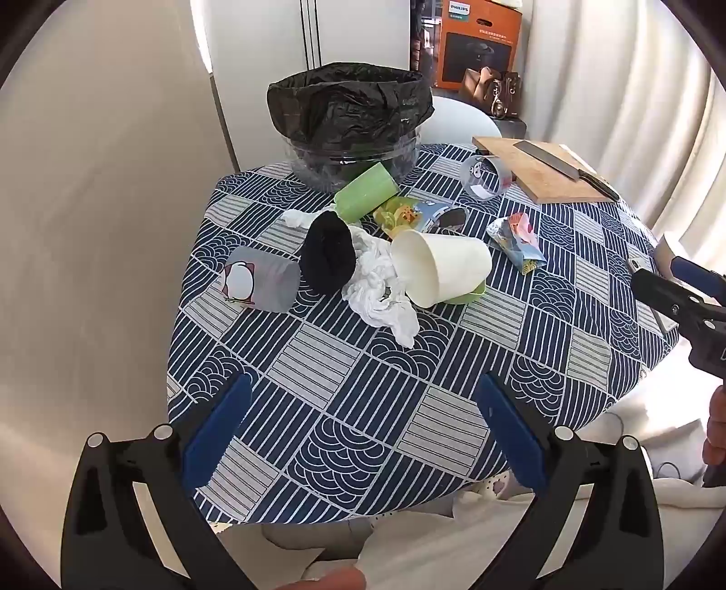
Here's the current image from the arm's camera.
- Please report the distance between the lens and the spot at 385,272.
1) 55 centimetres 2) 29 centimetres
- 2
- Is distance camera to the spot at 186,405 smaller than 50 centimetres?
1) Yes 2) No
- 1
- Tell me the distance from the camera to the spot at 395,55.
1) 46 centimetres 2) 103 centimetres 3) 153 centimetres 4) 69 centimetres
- 2
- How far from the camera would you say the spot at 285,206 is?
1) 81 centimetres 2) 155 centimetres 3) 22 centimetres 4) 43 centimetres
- 4
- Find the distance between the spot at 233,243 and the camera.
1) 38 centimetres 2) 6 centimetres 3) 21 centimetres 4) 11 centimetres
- 1
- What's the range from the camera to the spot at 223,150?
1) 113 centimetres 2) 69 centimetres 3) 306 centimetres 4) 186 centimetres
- 1
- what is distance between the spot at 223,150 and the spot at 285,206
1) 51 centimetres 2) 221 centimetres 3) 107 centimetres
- 3
